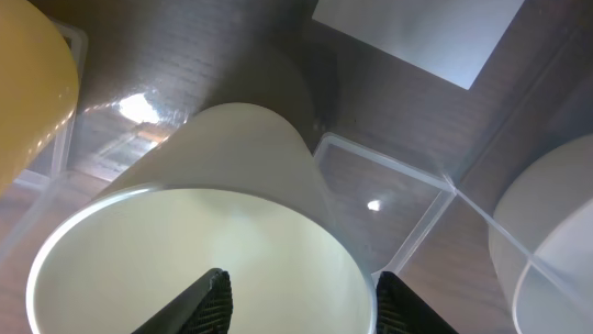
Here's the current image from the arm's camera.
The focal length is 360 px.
**Out of the surface at <413, 58> and the surface at <489, 321>, which one is the farther away?**
The surface at <489, 321>

**Give me the depth of the surface at <52, 190>.**
0.167 m

**the surface at <460, 149> or the surface at <300, 37> nearer to camera**
The surface at <300, 37>

**depth of the surface at <476, 59>**
0.144 m

**In this picture, how far from the camera is the surface at <543, 167>?**
0.161 m

